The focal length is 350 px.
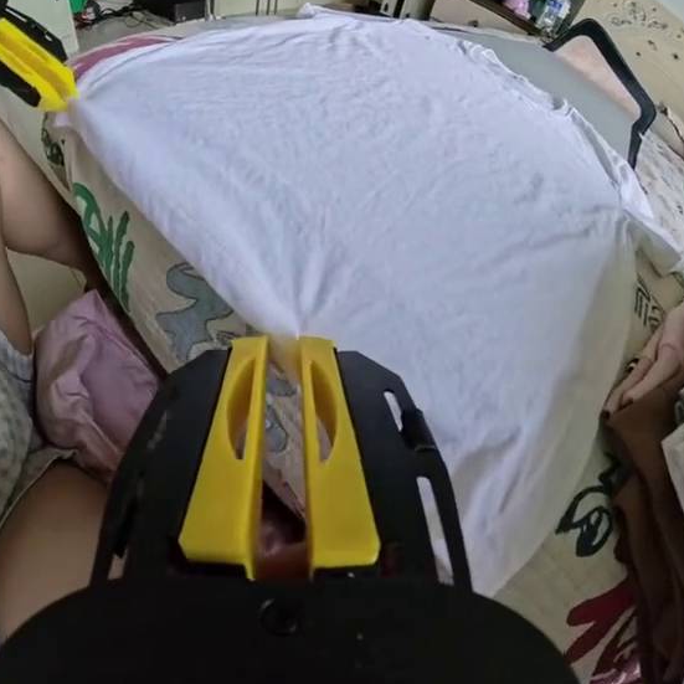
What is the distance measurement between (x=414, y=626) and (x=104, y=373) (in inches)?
20.62

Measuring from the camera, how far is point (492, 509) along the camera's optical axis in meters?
0.18

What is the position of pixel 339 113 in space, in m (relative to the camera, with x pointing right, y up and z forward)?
(0.004, 0.204, 0.277)

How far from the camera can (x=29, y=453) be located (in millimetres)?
288

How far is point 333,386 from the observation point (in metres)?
0.10

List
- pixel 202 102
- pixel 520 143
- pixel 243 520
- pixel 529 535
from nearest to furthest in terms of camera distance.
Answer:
pixel 243 520
pixel 529 535
pixel 202 102
pixel 520 143

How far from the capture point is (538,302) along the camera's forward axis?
0.803 ft

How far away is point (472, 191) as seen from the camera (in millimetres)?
278

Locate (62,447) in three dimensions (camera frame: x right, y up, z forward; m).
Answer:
(-0.360, -0.139, 0.349)

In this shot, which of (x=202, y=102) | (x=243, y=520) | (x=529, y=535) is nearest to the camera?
(x=243, y=520)

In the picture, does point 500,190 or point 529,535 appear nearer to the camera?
point 529,535

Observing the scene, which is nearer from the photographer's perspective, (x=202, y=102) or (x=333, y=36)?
(x=202, y=102)

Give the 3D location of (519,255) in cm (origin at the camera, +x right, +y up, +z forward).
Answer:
(14.3, 6.8, 26.0)

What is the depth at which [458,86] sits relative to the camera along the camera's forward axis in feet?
1.30

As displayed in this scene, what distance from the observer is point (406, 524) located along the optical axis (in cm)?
6.4

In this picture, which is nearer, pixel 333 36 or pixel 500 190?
pixel 500 190

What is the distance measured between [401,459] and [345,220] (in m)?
0.18

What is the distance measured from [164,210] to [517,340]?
24.6cm

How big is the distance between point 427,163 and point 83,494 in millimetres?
470

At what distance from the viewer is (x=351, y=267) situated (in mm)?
209

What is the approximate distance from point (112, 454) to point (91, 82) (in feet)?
1.39

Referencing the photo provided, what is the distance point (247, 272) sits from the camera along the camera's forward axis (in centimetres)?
19.2

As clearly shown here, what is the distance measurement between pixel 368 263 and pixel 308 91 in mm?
207
